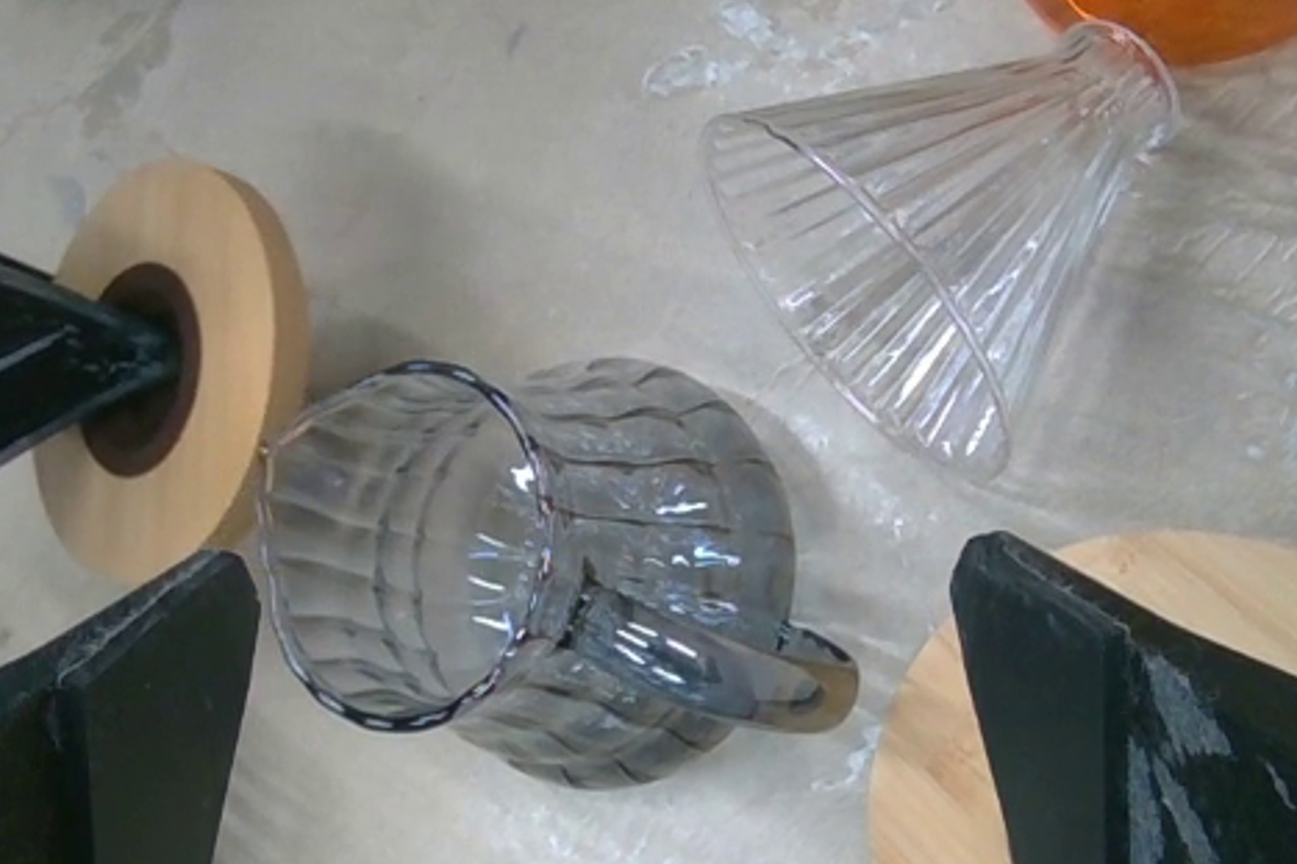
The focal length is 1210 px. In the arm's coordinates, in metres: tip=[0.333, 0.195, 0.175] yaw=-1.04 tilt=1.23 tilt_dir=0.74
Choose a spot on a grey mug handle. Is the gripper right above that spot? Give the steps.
Grey mug handle: at (792, 687)
Going straight down, the gripper lands at: (901, 811)
Gap right in the image ≈ -0.006 m
Gap up in the image ≈ 0.020 m
Image right, in the arm's axes = (cos(yaw), sin(yaw)) = (cos(-1.04), sin(-1.04)) = (0.506, -0.862)
Image up, in the arm's axes = (-sin(yaw), cos(yaw)) = (0.862, 0.506)
Move = gap right × image right + gap up × image up = -0.006 × (0.506, -0.862) + 0.020 × (0.862, 0.506) = (0.014, 0.015) m
New position = tip + move = (0.333, 0.195) + (0.014, 0.015) = (0.347, 0.210) m
Distance to move = √(0.014² + 0.015²) = 0.021 m
Lined up (within 0.02 m)? 0.021 ≥ 0.02, so no
